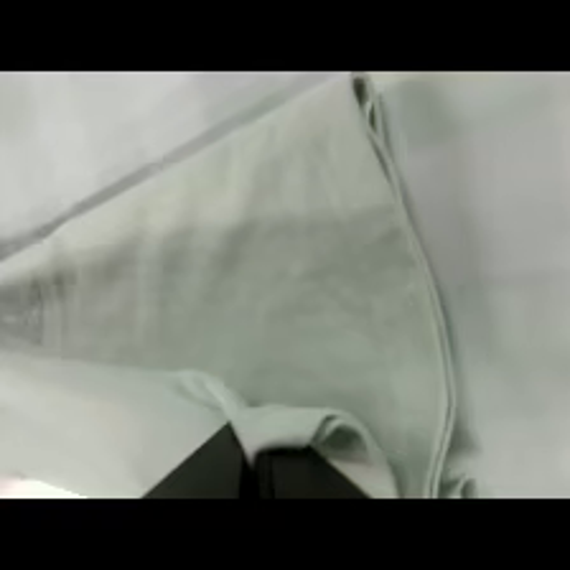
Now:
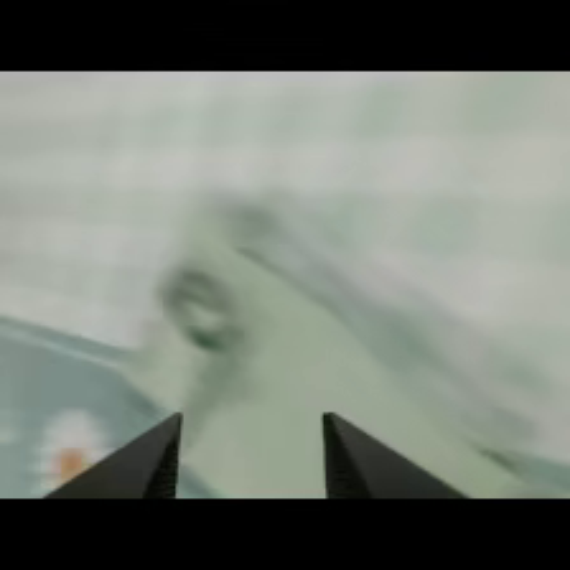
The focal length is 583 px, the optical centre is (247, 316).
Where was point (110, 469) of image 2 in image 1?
on the gripper
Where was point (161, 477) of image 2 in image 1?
on the gripper
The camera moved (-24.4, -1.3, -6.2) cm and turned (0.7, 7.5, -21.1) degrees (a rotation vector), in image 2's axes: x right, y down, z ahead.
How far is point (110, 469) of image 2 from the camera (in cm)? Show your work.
Match in image 1: it moves with the camera, so can't triangulate
Estimated depth: about 14.5 cm
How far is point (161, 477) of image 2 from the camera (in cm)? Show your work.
Match in image 1: it moves with the camera, so can't triangulate
Estimated depth: about 16.1 cm
